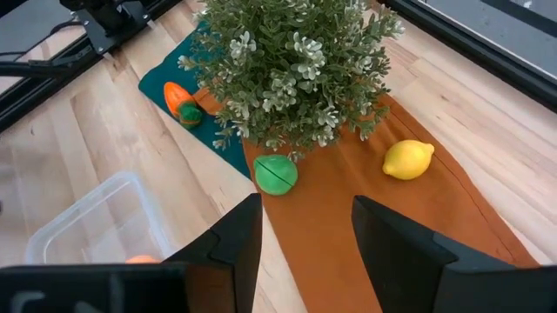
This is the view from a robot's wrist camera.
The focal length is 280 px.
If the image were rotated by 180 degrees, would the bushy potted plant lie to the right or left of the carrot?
Left

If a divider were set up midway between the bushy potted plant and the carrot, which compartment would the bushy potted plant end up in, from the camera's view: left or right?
Right

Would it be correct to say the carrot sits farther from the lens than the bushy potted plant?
Yes

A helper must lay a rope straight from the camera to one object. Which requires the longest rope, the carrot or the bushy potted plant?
The carrot

